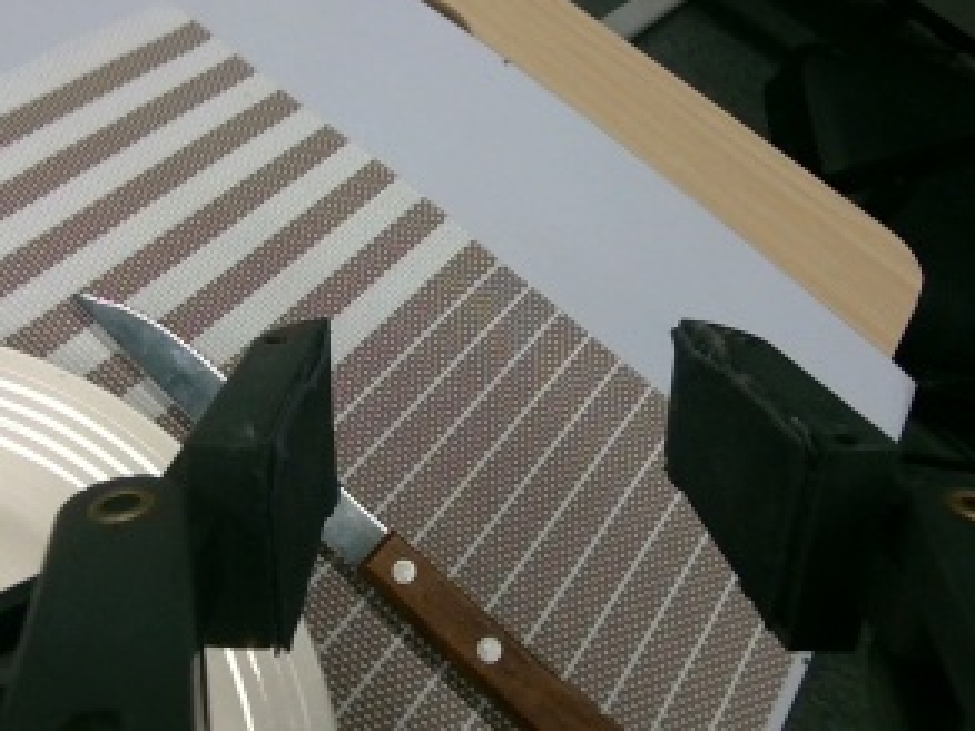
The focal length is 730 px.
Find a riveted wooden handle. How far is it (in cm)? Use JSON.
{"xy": [412, 579], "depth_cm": 17.9}
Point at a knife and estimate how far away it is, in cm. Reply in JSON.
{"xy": [472, 655], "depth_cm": 17.3}
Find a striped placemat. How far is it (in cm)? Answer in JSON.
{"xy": [128, 175], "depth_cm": 22.9}
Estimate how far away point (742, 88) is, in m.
1.38
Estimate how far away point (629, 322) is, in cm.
24.6
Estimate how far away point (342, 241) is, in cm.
23.5
